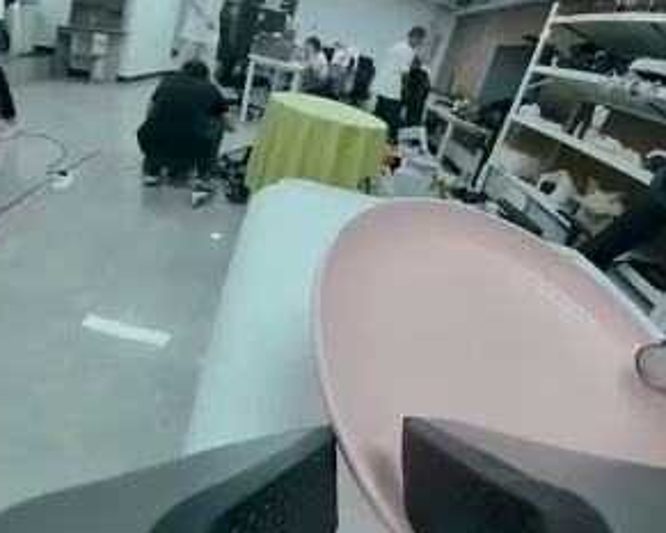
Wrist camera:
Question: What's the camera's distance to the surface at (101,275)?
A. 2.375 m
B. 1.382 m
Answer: B

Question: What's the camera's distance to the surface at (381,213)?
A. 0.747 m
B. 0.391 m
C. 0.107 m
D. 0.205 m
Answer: D

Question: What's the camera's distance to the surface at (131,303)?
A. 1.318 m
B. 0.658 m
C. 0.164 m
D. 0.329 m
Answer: A

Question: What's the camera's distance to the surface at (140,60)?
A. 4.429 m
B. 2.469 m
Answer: A

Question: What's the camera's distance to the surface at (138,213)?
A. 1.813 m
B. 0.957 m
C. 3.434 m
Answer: A

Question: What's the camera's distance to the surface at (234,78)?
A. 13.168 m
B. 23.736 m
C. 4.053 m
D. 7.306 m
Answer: C

